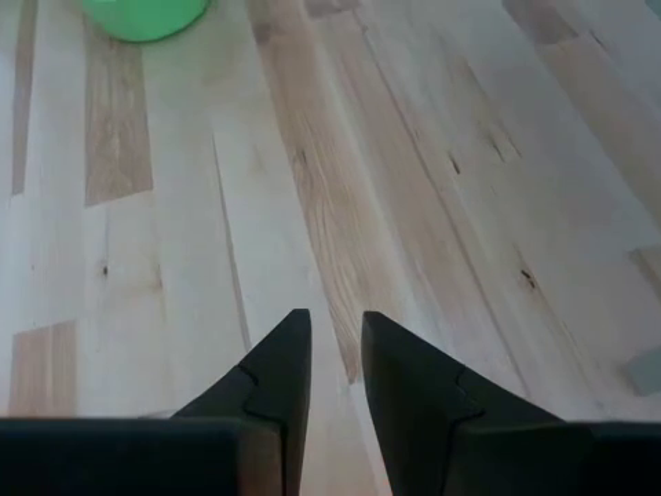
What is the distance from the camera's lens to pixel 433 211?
0.846 ft

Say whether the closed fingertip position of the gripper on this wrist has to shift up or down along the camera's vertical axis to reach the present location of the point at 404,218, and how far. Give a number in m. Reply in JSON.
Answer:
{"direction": "up", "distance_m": 0.036}

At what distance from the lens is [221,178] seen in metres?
0.28

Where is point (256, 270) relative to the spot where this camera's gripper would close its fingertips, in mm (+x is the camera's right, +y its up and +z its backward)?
(-42, 7, -138)

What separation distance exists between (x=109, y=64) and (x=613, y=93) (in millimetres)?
349

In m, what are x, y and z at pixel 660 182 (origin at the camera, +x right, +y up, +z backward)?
(0.178, 0.035, -0.257)

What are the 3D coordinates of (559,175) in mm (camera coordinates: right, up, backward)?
(128, 41, -263)

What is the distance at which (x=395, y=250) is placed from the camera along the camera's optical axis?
24.8 cm

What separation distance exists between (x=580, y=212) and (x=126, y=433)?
0.27 m

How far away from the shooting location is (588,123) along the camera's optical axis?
27.8 cm

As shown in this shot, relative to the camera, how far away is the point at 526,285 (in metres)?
0.23

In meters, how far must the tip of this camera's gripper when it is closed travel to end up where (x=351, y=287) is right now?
0.13

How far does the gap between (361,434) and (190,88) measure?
0.835ft

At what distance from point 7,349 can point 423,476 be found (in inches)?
10.12

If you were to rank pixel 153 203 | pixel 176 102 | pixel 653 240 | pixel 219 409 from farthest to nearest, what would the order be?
pixel 176 102
pixel 153 203
pixel 653 240
pixel 219 409

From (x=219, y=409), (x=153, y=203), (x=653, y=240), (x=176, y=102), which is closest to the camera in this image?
(x=219, y=409)

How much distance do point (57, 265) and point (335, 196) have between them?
0.568ft

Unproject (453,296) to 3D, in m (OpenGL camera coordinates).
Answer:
(0.062, -0.025, -0.235)

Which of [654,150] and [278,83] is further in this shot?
[278,83]

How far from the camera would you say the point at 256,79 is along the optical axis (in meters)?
0.31

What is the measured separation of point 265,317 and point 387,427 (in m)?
0.15

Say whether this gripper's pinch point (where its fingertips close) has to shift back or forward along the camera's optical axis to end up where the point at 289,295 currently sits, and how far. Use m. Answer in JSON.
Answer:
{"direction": "forward", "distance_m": 0.130}

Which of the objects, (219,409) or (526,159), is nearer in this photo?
(219,409)

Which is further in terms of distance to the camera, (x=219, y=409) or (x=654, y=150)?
(x=654, y=150)

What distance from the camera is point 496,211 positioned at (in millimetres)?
255

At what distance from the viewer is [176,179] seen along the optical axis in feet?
0.92

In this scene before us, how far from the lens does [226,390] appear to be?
0.213 feet
